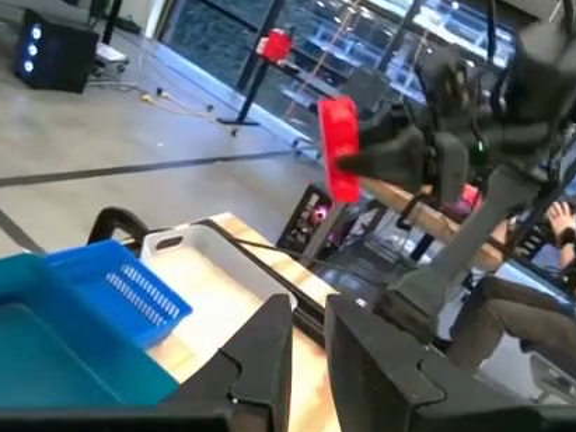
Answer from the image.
Input: Let me know the depth of pixel (16,185). (Unit: meters)
Output: 2.19 meters
Input: Work out how far pixel (131,17) is from pixel (557,330). (Unit: meters)
Output: 5.27 meters
Input: Which is more close to camera, pixel (38,173) or pixel (557,330)?
Output: pixel (557,330)
Input: Which one is more distant from the lens: pixel (79,69) or pixel (131,17)?
Output: pixel (131,17)
Input: Between pixel (437,117) and pixel (125,51), what's closest to the camera?
Output: pixel (437,117)
